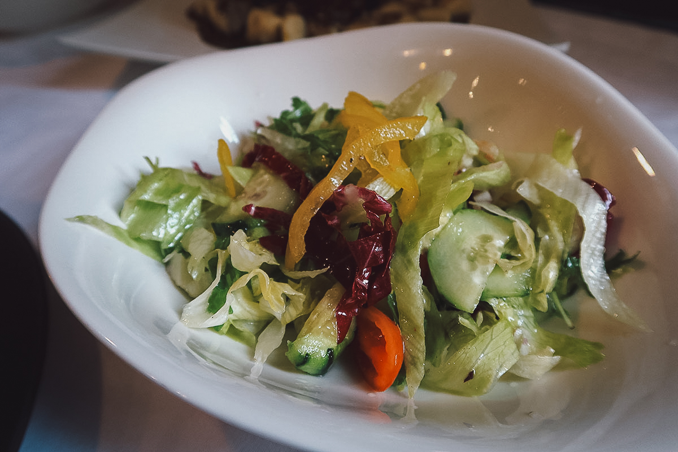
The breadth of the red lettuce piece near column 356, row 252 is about 30 mm.
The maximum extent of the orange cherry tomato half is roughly 27 mm.
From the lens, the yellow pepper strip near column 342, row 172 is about 210 mm away.
